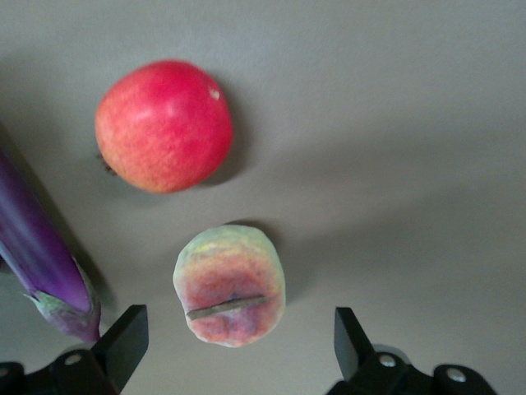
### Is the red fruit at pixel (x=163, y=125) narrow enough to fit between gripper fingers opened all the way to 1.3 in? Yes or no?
no

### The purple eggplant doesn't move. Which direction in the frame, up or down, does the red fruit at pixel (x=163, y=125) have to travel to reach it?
down

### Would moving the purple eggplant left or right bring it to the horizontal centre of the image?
right

